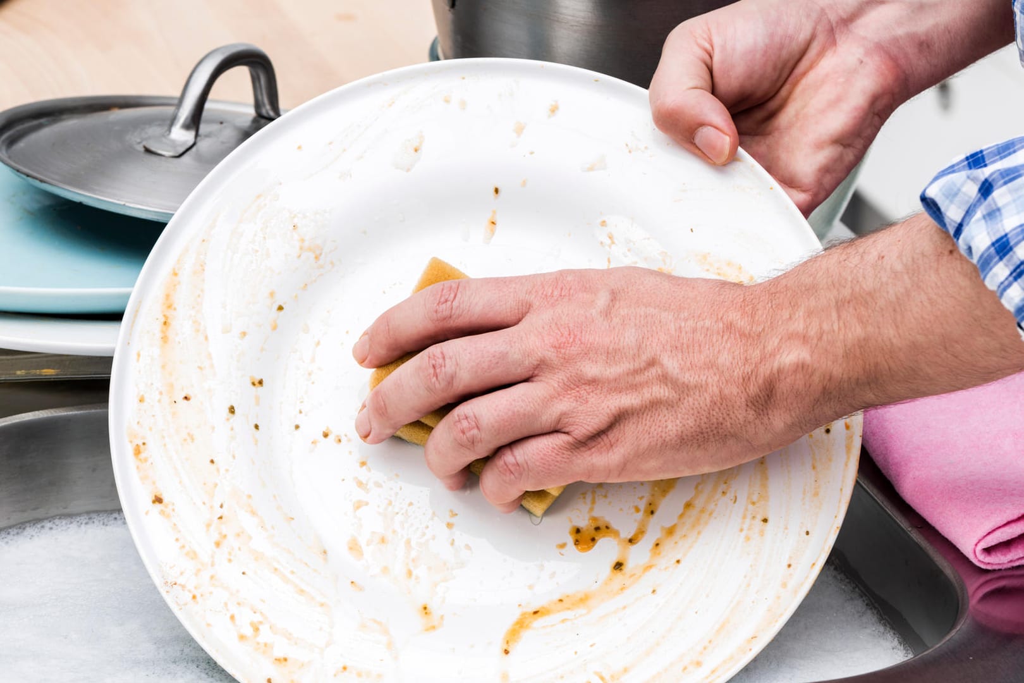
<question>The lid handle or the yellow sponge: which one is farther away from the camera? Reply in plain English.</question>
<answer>My answer is the lid handle.</answer>
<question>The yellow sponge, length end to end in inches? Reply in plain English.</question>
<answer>My estimate is 3.6 inches.</answer>
